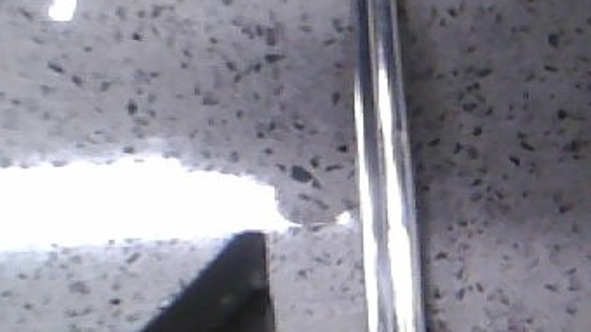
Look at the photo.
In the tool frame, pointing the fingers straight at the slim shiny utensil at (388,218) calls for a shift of 1.0 cm to the left and 2.1 cm down.
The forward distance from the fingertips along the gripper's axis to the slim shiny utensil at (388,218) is 5.1 cm.
